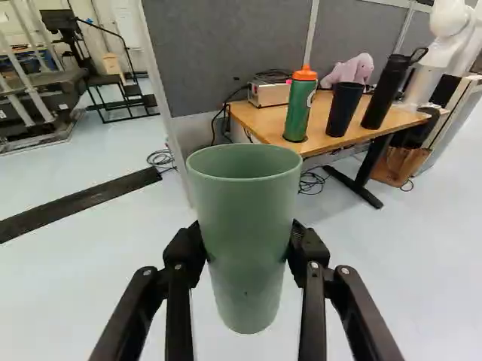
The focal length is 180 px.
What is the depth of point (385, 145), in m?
1.11
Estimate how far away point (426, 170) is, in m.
1.66
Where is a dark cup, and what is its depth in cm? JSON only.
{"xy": [345, 110], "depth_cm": 57.4}
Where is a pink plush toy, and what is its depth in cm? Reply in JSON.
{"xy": [351, 71], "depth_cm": 96.9}
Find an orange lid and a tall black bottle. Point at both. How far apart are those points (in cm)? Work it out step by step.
Orange lid: at (304, 74), depth ≈ 49.0 cm
Tall black bottle: at (386, 89), depth ≈ 60.3 cm
Difference in the image plane ≈ 31.9 cm
Depth difference = 60.3 - 49.0 = 11.3 cm
Total distance = √(difference in the image plane² + depth difference²) = √(31.9² + 11.3²) = 33.8 cm
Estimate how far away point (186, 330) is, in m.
0.09
